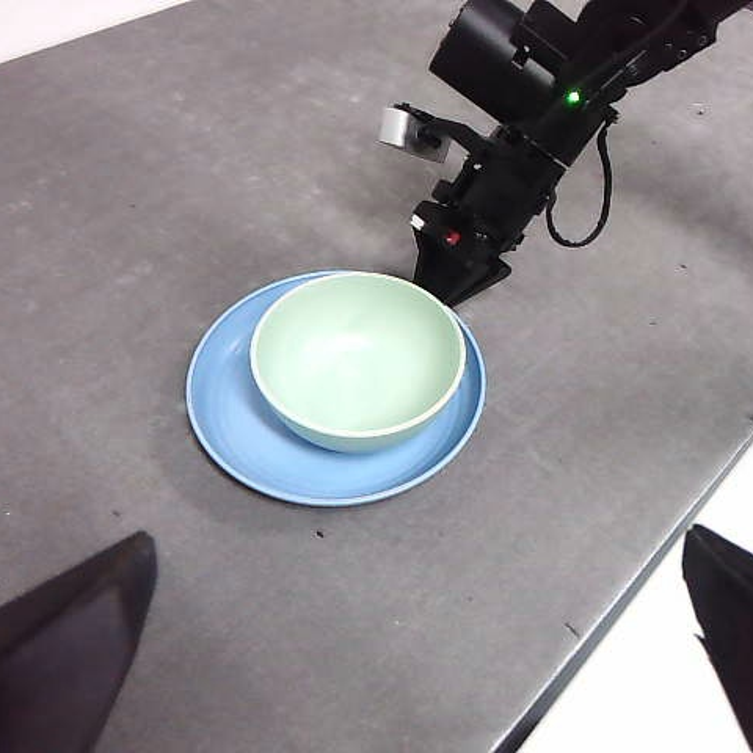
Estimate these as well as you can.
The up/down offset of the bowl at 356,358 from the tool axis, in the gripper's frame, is 9.7 centimeters down.
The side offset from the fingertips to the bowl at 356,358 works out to 4.9 centimeters left.
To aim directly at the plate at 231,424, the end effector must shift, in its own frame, down.
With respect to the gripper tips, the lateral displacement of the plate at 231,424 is 12.9 centimeters left.
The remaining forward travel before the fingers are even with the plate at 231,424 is 32.8 centimeters.
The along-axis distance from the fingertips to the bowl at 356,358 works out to 38.3 centimeters.
